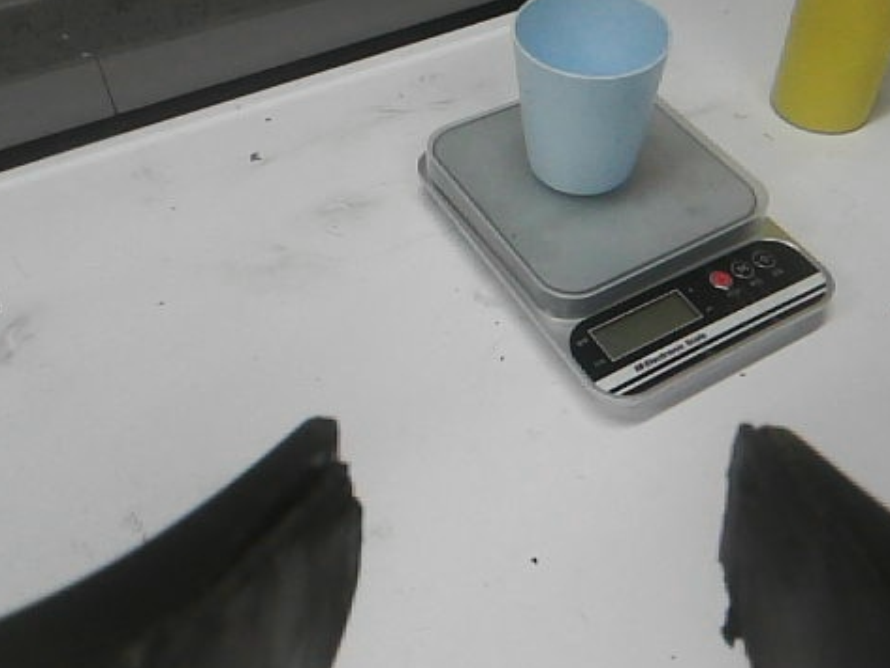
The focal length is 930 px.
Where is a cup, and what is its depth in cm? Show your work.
Pixel: (591, 44)
Endpoints: (520, 91), (655, 91)
Apparent size = 655 - 520 = 135 px
Actual size ~ 6.3 cm
Distance = focal length * actual size / apparent size = 930 * 6.3 / 135 = 43.4 cm
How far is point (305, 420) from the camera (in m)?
0.420
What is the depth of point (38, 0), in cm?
47.1
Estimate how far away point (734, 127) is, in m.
0.583
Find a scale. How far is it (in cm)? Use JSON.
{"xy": [661, 283], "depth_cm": 45.8}
